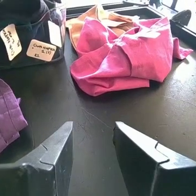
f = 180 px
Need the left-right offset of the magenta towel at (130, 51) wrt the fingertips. Right 0.068 m.
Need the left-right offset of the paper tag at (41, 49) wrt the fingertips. Left 0.080 m.
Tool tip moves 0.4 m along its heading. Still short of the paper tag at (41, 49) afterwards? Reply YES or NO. NO.
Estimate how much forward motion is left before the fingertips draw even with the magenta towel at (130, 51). 0.183 m.
